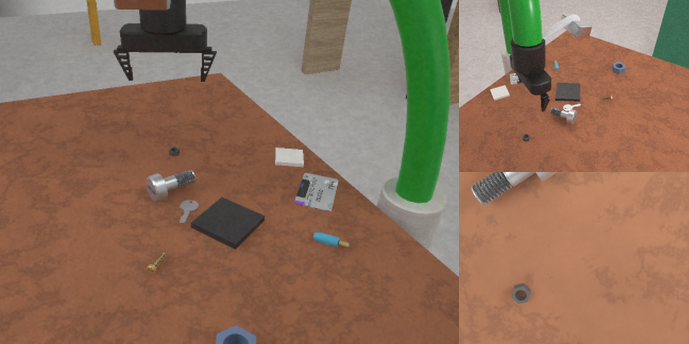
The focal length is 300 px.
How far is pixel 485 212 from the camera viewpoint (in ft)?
0.857

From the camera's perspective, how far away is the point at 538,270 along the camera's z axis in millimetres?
283

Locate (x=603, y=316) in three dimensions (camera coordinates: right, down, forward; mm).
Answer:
(28, 56, 305)

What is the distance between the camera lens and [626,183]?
26.7 cm

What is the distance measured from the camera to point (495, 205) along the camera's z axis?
0.260m

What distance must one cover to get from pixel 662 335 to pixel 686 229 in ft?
0.352

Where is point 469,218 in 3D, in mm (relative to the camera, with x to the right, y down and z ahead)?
(-94, -35, 261)

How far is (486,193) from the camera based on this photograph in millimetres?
233

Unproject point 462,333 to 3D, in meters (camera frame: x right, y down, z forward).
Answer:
(-0.111, 0.075, 0.295)

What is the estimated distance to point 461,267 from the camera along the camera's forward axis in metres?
0.275

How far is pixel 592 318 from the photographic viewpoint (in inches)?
11.97

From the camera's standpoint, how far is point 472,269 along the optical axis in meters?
0.276

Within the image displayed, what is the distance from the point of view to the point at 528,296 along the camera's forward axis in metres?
0.281
